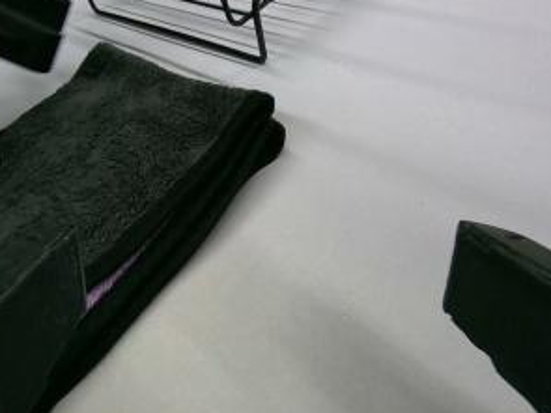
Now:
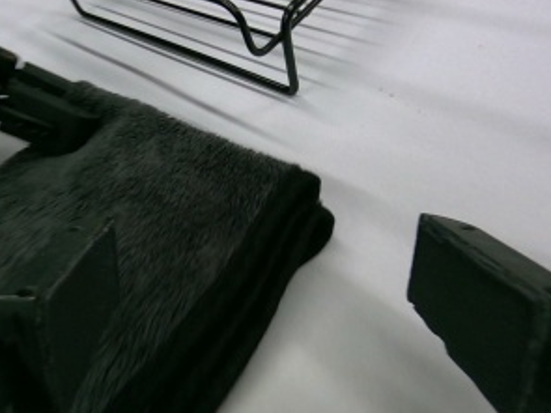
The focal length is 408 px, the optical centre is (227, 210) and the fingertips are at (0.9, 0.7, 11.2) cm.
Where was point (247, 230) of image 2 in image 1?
[220, 132]
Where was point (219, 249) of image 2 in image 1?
[202, 148]
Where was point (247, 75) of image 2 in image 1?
[228, 50]
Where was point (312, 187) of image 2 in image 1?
[268, 103]
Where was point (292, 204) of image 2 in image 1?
[253, 112]
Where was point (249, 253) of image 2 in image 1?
[219, 147]
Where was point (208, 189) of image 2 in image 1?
[195, 114]
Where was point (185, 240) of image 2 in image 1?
[178, 144]
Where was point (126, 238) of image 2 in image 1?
[134, 144]
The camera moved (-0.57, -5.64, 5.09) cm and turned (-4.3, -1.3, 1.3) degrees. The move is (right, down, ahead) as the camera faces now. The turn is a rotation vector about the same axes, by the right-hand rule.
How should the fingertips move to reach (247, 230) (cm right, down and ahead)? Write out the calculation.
Same point in image 1: (220, 132)
Lens distortion: small
Corrected for the turn = (220, 132) rotated by (4.3, 1.3, -1.3) degrees = (227, 100)
Disparity in y = 100 - 230 = -130 px
Pixels from centre = 100 - 210 = -110 px
Depth = (focal length · move down - pixels from centre · move ahead) / disparity = (408 · (-5.64) - (-110) · 5.09) / (-130) = (-2301.12 - (-559.9)) / (-130) = -1741.22 / (-130) = 13.4 cm
Right of the camera = (x - centre x) · depth / focal length = (247 - 227) · 13.4 / 408 = 0.7 cm
Down from the camera = (y - centre y) · depth / focal length = (230 - 210) · 13.4 / 408 = 0.7 cm
From the fingertips = (right, down, depth) - fingertips = (0.7, 0.7, 13.4) - (0.9, 0.7, 11.2) = (-0.2, 0.0, 2.2) cm
Would the fingertips close on that exact spot? no
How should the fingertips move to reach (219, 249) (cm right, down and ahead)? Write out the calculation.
Same point in image 1: (202, 148)
Lens distortion: small
Corrected for the turn = (202, 148) rotated by (4.3, 1.3, -1.3) degrees = (209, 117)
Disparity in y = 117 - 249 = -132 px
Pixels from centre = 117 - 210 = -93 px
Depth = (focal length · move down - pixels from centre · move ahead) / disparity = (408 · (-5.64) - (-93) · 5.09) / (-132) = (-2301.12 - (-473.37)) / (-132) = -1827.75 / (-132) = 13.8 cm
Right of the camera = (x - centre x) · depth / focal length = (219 - 227) · 13.8 / 408 = -0.3 cm
Down from the camera = (y - centre y) · depth / focal length = (249 - 210) · 13.8 / 408 = 1.3 cm
From the fingertips = (right, down, depth) - fingertips = (-0.3, 1.3, 13.8) - (0.9, 0.7, 11.2) = (-1.2, 0.6, 2.6) cm
Would the fingertips close on that exact spot? no
